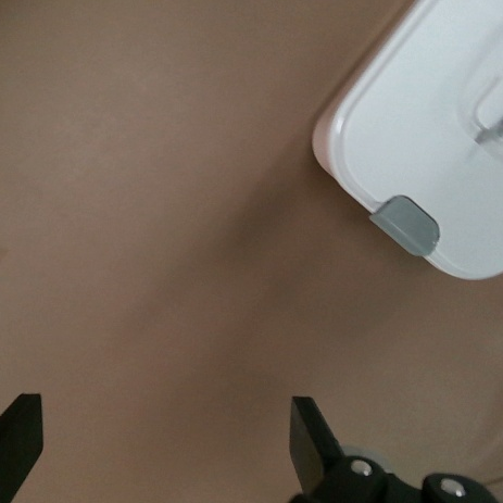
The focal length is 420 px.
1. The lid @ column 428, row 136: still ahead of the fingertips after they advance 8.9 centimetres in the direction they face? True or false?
true
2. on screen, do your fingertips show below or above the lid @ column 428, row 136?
below
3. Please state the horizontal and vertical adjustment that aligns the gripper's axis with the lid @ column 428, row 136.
21.1 centimetres to the right; 14.0 centimetres up
